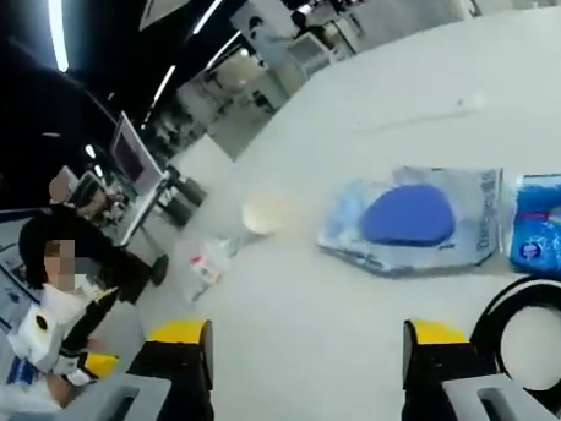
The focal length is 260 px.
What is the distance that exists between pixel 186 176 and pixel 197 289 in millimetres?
1828

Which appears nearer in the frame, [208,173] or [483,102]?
[483,102]

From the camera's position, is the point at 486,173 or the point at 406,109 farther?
the point at 406,109

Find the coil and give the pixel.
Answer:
(542, 338)

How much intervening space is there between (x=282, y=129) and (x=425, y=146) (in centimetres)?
53.6

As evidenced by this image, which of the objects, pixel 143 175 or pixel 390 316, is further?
pixel 143 175

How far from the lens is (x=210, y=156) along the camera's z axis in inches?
85.74

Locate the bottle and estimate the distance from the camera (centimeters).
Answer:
[211,264], 41.3 centimeters

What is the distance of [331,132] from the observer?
53.1cm

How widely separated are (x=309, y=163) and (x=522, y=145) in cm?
38.2

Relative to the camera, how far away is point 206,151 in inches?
84.92

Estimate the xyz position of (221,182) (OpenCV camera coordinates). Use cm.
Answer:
(-19.3, -8.9, 82.2)

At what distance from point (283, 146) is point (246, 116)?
464.2 cm

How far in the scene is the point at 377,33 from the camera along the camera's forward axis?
0.90m

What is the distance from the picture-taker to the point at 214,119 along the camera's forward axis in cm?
517.9

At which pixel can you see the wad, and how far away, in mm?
(265, 212), 411 mm

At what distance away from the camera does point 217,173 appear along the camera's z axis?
7.315 ft

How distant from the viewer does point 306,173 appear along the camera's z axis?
1.584ft

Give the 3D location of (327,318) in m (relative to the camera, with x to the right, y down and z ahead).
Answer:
(0.047, 0.112, 0.247)

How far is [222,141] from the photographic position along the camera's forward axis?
15.931 ft
